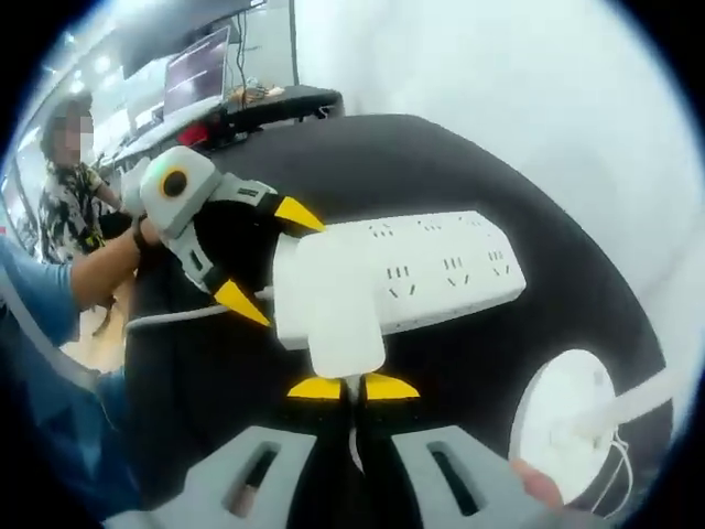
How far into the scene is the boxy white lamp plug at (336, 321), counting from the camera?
approximately 10.0 cm
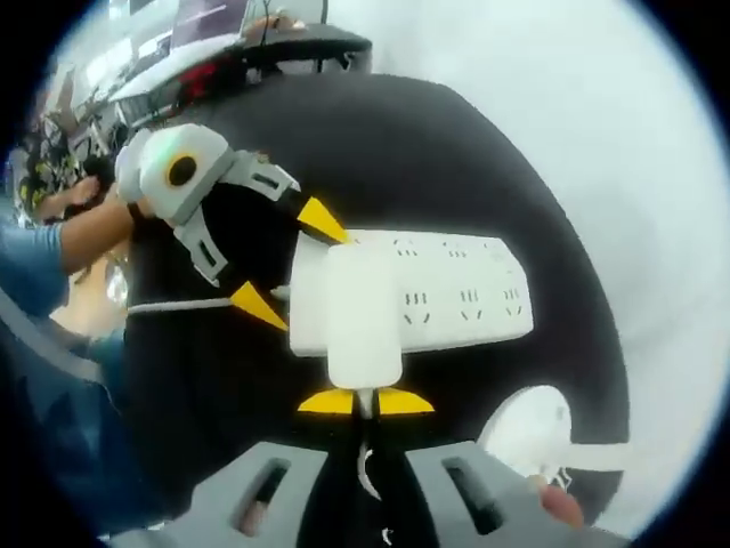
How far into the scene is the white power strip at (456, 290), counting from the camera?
approximately 17.8 cm
